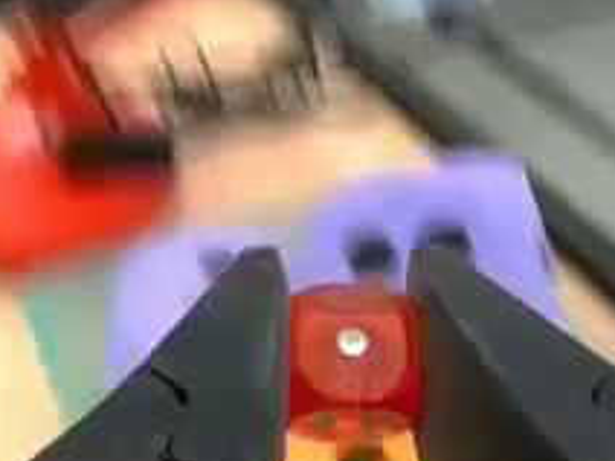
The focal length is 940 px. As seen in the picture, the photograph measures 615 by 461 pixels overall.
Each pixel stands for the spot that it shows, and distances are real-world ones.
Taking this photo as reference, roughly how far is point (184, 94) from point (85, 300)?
0.155 m

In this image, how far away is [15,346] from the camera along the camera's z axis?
42.5 cm

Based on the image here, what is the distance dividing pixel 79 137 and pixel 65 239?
0.055m

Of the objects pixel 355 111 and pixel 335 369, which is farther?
pixel 355 111

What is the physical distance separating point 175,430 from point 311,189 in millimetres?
464

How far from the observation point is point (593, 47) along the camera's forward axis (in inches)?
90.40

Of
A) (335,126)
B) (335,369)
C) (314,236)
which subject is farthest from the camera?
(335,126)

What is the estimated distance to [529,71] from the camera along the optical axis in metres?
2.195

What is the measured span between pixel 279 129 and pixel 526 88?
1673mm

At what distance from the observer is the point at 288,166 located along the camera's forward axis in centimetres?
54.0

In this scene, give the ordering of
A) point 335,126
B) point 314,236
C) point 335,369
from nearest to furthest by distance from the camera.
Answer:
1. point 335,369
2. point 314,236
3. point 335,126

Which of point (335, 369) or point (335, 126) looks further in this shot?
point (335, 126)

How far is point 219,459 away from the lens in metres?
0.062

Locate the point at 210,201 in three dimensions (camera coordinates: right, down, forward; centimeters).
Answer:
(-5.4, -1.6, 51.1)

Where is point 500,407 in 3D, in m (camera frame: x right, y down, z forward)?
(0.014, 0.013, 0.074)

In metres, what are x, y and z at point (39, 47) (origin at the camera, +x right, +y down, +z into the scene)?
(-0.134, -0.091, 0.455)

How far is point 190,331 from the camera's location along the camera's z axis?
8.3 centimetres

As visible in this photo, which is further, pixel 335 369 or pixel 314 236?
pixel 314 236

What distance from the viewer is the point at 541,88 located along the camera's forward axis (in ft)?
7.023

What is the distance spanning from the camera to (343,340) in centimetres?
9.8

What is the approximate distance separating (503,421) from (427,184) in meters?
0.233

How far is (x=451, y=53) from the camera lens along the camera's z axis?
224.0 centimetres

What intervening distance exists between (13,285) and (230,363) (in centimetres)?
40.2
